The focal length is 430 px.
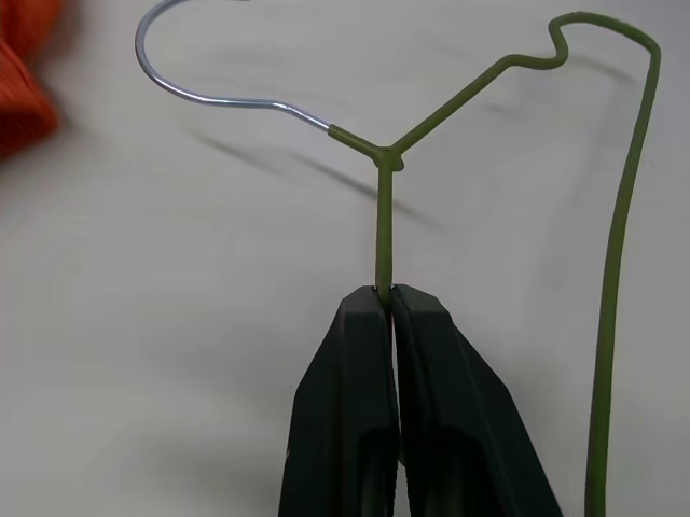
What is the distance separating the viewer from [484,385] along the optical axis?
2.63 inches

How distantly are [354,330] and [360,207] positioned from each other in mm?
96

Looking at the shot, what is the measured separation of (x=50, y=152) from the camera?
0.151 meters

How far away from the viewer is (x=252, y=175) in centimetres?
16.2

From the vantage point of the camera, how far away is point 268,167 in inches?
6.48

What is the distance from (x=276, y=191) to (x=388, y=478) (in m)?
0.120

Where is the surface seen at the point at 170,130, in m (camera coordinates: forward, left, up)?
(0.163, 0.065, 0.050)

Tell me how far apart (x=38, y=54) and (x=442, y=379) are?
7.62 inches

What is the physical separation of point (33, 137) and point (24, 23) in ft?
0.159

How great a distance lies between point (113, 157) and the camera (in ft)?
0.509

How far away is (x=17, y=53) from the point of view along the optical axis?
157 millimetres

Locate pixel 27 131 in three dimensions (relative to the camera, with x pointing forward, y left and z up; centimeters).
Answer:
(14.9, 11.1, 4.5)

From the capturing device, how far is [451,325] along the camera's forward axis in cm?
7.4

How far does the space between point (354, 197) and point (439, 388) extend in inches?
4.35

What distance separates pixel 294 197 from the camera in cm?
16.1

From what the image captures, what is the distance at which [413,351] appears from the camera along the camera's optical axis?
70 millimetres

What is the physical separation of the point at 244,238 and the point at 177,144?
4.7 cm

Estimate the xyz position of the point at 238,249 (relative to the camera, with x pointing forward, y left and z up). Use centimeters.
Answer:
(14.9, 3.5, 0.4)
